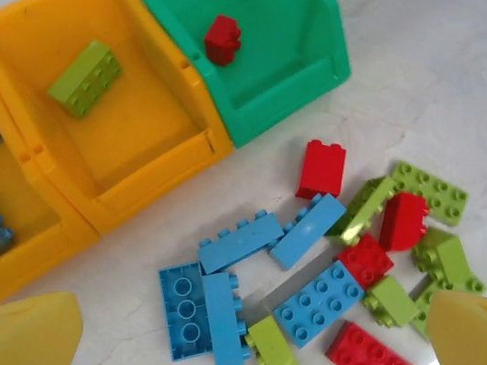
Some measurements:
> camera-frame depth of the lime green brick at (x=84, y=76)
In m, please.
0.30 m
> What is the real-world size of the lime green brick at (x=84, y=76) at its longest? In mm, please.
63 mm
